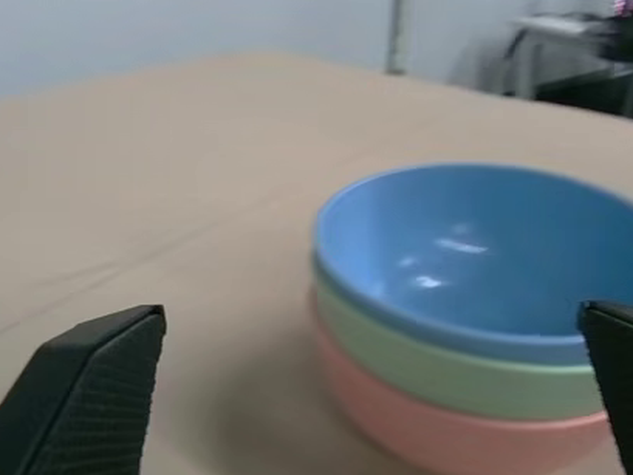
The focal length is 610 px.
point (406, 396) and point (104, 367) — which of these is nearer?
point (104, 367)

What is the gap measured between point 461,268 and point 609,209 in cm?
6.9

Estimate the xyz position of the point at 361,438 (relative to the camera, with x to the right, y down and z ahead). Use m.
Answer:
(0.019, 0.084, 0.249)

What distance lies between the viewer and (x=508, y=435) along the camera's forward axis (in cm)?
19.1

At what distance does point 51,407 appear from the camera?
0.064m

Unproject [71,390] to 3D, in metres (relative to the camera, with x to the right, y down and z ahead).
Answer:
(-0.027, 0.017, 0.067)

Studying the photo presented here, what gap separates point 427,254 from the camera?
290 mm

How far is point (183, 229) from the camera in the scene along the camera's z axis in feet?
1.385

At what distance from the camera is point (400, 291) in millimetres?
282

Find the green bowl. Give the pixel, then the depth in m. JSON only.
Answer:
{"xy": [441, 358], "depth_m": 0.187}

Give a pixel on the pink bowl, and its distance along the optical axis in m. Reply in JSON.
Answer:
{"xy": [472, 430], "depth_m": 0.195}

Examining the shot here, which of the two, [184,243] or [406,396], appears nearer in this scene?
[406,396]

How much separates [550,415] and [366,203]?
0.123 meters

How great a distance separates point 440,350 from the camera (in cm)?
18.7

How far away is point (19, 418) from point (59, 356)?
1.1cm

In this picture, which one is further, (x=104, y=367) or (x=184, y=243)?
(x=184, y=243)

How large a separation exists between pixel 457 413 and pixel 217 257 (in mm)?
228

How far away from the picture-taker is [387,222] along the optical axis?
28.3 centimetres

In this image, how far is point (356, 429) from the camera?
25.4 centimetres
